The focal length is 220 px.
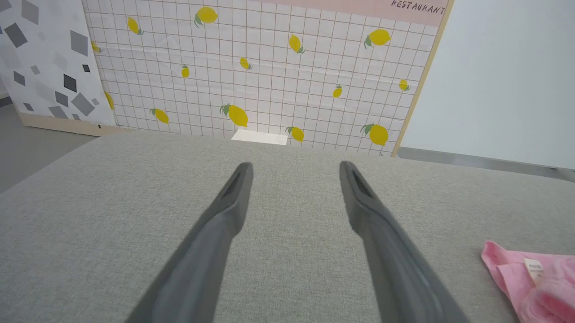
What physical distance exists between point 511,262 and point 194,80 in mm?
891

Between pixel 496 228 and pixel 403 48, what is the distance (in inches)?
23.60

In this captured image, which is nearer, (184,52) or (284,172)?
(284,172)

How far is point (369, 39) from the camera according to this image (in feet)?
2.241

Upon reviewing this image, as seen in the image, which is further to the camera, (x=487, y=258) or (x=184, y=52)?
(x=184, y=52)

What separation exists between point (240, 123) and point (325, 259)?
2.372ft

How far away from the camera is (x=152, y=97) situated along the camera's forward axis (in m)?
0.841

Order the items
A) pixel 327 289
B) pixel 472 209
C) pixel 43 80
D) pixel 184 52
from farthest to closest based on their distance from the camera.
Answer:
1. pixel 43 80
2. pixel 184 52
3. pixel 472 209
4. pixel 327 289

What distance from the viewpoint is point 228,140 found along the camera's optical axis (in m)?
0.409

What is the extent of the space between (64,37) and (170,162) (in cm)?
85.2

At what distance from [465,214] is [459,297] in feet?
0.457

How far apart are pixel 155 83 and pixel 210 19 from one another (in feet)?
1.042

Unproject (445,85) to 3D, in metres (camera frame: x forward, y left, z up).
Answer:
(0.861, -0.632, 0.267)

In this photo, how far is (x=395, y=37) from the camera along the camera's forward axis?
674 mm

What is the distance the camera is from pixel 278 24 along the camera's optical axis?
68.6 cm

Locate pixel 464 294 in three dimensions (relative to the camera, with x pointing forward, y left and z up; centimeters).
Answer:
(19.3, -16.3, -12.9)

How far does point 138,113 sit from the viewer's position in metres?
0.883

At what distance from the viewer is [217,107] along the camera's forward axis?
33.15 inches

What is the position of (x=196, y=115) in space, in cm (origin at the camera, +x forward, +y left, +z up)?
(86.7, 35.0, 14.7)

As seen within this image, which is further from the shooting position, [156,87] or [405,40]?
[156,87]

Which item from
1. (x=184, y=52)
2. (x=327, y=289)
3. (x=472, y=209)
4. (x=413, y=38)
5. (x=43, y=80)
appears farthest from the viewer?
(x=43, y=80)

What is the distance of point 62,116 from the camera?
0.918 meters

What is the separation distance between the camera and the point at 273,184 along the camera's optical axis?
30.1 centimetres
